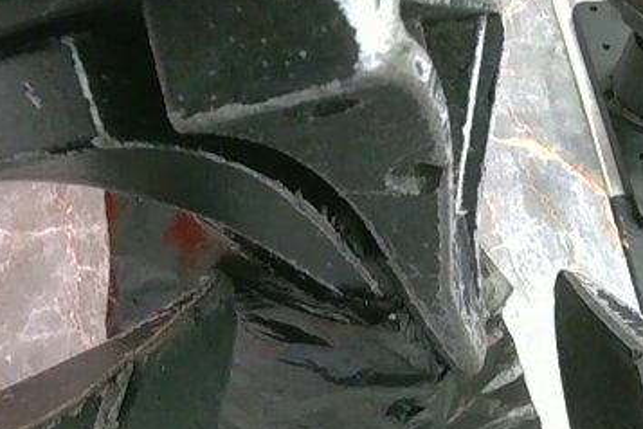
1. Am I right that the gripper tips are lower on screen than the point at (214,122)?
yes
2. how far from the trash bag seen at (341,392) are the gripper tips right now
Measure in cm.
2.4 cm
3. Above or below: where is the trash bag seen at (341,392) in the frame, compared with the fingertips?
below
